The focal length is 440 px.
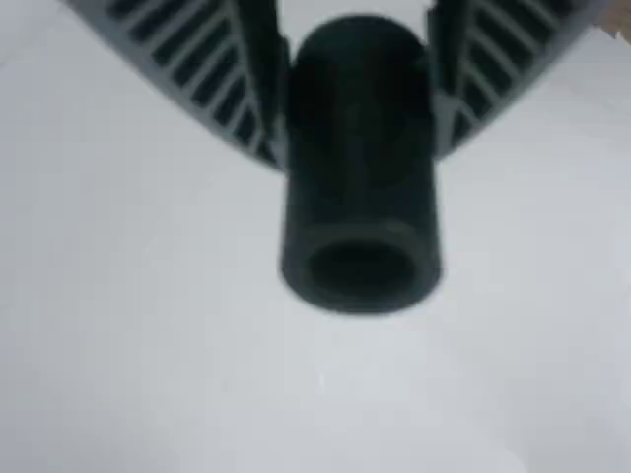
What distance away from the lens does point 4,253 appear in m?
0.235

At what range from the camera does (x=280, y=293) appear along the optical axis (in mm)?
245

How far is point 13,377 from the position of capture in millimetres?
257

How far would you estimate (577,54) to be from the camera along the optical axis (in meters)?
0.210

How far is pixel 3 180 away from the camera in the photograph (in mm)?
224

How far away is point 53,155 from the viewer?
22.2 centimetres

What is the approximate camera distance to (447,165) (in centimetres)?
22.5

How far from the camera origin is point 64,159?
222mm

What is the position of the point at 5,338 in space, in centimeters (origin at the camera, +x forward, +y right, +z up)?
(25.0, -18.0, -5.7)
